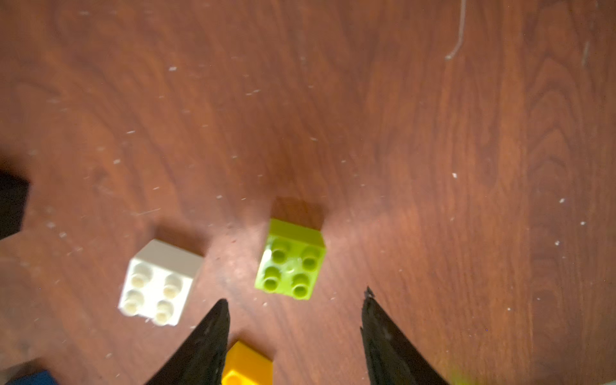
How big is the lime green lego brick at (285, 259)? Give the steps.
Physical size ≈ 3.0 cm
Edge pixels: (263, 253), (320, 268)
Size in pixels = √((320 − 263)² + (268 − 253)²) = 59 px
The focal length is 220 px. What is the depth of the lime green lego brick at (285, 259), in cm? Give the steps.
Depth = focal length × physical size / size in pixels = 220 × 3.0 / 59 = 11.2 cm
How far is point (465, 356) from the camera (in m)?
0.160
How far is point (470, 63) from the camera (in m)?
0.107
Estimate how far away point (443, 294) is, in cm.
14.3
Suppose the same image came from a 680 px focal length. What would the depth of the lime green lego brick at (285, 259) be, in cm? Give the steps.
Depth = focal length × physical size / size in pixels = 680 × 3.0 / 59 = 34.6 cm
